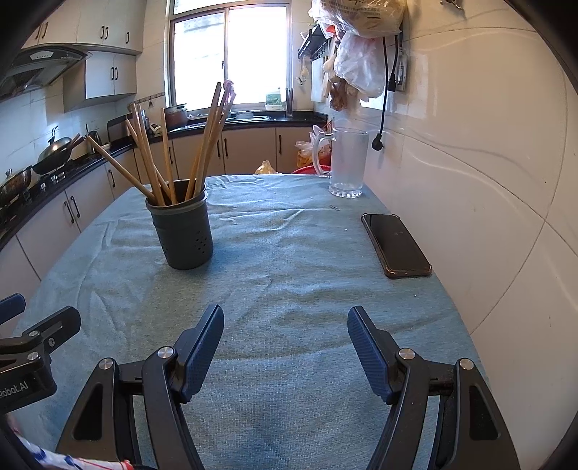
(1) How far would I have to move to get from the white tiled wall at x=469, y=180 to the black phone at x=395, y=244 in a straight line? Use mm. A rough figure will do. Answer in JSON.
Solution: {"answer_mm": 207}
(2) In three-dimensional space, how far apart are the point at x=175, y=157 and the point at x=245, y=427? Use mm. A rough figure will do. Answer in JSON.
Solution: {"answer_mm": 1645}
(3) How far is the point at x=420, y=349 located from the point at x=385, y=171? Use mm. A rough figure will do. Answer in JSON.
Solution: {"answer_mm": 596}
(4) Judging by depth only, is the black phone at x=395, y=244 nearer to the viewer than the point at x=385, y=171? Answer in JSON.
Solution: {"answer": true}
(5) Length of the straight line joining the point at x=411, y=272 and the point at x=372, y=299? Use mm. A rough figure will do. Answer in JSON.
Solution: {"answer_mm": 81}
(6) whether the point at x=420, y=349 is farther from the viewer than the white tiled wall at x=469, y=180
Answer in JSON.
Solution: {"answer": false}
